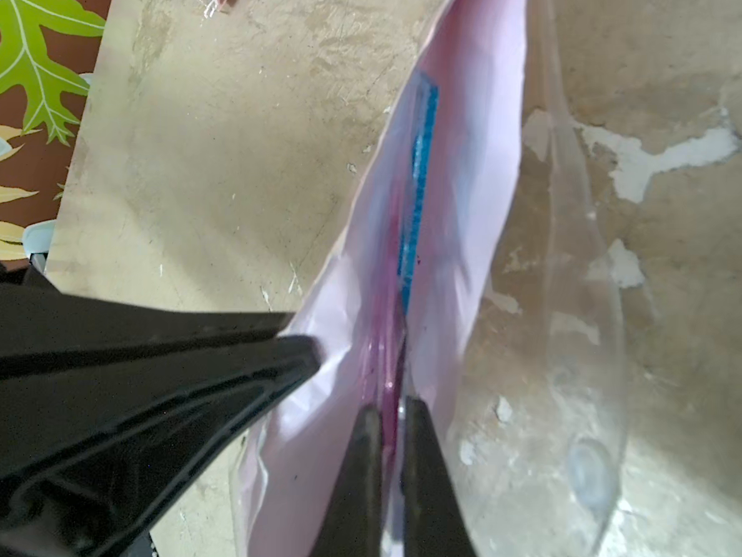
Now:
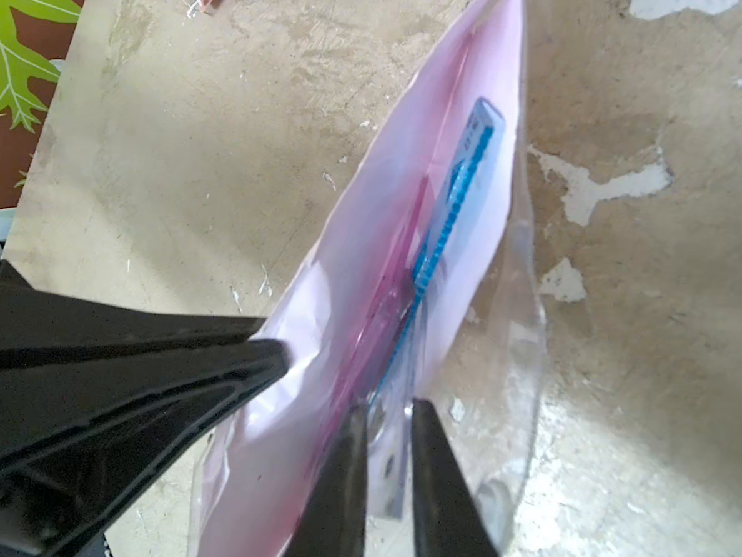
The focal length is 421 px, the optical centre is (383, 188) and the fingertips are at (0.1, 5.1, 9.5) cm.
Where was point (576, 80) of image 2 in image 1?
[620, 42]
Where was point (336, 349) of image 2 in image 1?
[368, 343]
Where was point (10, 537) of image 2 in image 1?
[44, 549]
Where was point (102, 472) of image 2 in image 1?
[135, 479]
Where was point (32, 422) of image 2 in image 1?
[57, 429]
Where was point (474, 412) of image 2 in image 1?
[521, 412]
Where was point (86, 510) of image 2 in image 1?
[120, 519]
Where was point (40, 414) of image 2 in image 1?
[65, 420]
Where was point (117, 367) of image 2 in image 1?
[141, 369]
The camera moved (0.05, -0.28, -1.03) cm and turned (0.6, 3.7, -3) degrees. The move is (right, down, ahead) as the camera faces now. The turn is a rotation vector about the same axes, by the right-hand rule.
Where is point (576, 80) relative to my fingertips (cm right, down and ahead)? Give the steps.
Same point in image 1: (620, 42)
Lens distortion: small
With the camera's turn undone = (620, 42) rotated by (-0.6, -3.7, 3) degrees = (592, 63)
Disparity in y = 63 - 80 = -17 px
Pixels from centre = 63 - 188 = -125 px
Depth = (focal length * move down - pixels from centre * move ahead) / disparity = (421 * (-0.28) - (-125) * (-1.03)) / (-17) = (-117.88 - 128.75) / (-17) = -246.63 / (-17) = 14.5 cm
Right of the camera: about 6.6 cm
Down from the camera: about -3.4 cm
From the fingertips = (right, down, depth) - fingertips = (6.6, -3.4, 14.5) - (0.1, 5.1, 9.5) = (6.5, -8.5, 5.0) cm
If I closed now, would that point be between the fingertips? no
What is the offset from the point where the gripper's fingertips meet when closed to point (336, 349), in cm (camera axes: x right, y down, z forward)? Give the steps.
Same point in image 1: (368, 343)
Lens distortion: small
With the camera's turn undone = (368, 343) rotated by (-0.6, -3.7, 3) degrees = (332, 347)
Disparity in x = 332 - 336 = -4 px, too small to triangulate
Depth: about 12.4 cm
Right of the camera: about -1.4 cm
Down from the camera: about 4.4 cm
From the fingertips = (right, down, depth) - fingertips = (-1.4, 4.4, 12.4) - (0.1, 5.1, 9.5) = (-1.5, -0.7, 2.9) cm
If I closed now, would that point be between the fingertips? no
